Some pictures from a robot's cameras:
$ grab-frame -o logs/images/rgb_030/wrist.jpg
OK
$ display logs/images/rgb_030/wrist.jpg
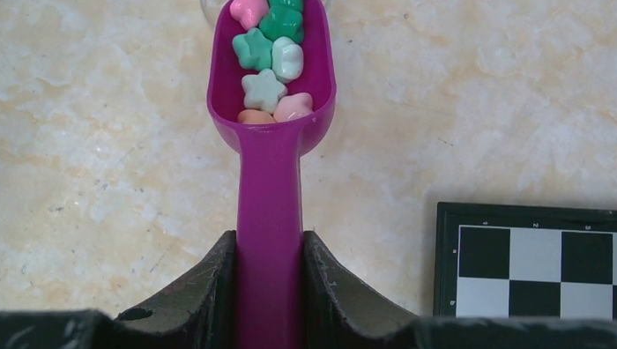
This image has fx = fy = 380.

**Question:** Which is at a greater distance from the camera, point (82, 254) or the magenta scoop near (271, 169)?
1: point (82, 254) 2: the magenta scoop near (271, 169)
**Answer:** 1

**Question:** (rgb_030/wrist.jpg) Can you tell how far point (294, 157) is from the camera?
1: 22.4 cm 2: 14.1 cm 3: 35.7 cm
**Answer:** 2

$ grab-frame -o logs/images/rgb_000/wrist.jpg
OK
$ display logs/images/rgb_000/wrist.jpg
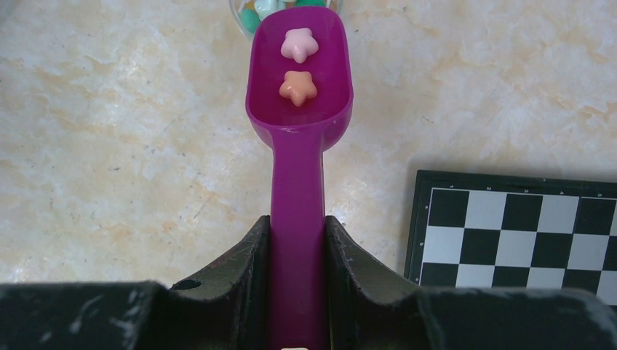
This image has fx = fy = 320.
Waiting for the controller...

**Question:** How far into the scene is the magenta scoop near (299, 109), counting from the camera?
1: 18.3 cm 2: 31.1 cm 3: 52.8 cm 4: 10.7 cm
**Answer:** 1

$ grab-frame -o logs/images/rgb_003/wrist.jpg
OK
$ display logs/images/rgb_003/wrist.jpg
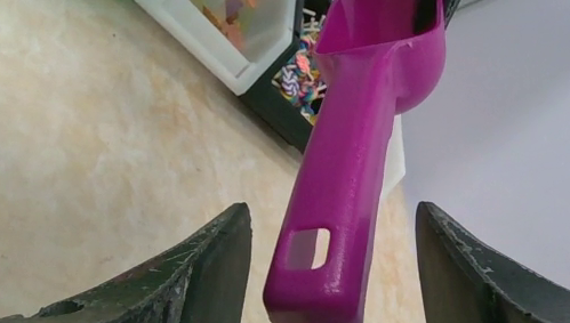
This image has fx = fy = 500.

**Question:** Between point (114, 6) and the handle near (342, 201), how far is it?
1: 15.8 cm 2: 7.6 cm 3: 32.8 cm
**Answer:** 3

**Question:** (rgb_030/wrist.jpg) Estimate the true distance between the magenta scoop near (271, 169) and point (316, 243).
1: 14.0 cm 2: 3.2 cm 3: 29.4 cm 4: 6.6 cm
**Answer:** 2

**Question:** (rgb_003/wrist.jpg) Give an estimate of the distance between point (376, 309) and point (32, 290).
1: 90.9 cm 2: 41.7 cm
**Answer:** 2

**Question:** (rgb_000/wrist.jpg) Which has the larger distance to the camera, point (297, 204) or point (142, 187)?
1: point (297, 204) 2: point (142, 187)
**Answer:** 2

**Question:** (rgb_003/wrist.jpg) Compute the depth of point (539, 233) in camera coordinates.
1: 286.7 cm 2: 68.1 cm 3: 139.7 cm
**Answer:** 2

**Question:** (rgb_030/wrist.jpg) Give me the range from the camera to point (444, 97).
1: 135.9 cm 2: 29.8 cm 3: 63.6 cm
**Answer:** 2

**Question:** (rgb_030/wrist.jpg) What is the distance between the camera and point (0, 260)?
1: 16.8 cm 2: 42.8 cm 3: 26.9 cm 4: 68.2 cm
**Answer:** 3

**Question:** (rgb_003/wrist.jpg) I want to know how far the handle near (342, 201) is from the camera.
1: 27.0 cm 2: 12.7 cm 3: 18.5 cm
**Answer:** 2

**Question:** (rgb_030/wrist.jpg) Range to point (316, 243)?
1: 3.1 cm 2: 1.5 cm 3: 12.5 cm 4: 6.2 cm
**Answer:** 3

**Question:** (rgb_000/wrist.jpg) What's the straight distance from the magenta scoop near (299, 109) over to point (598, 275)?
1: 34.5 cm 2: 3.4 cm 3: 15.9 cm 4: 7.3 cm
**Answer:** 1

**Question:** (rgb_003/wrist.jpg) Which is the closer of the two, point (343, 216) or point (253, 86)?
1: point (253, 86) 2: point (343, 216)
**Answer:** 2

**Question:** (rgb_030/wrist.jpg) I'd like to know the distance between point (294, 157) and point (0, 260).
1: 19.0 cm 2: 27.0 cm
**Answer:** 2

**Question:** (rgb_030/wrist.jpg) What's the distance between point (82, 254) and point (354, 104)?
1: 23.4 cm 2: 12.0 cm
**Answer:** 1

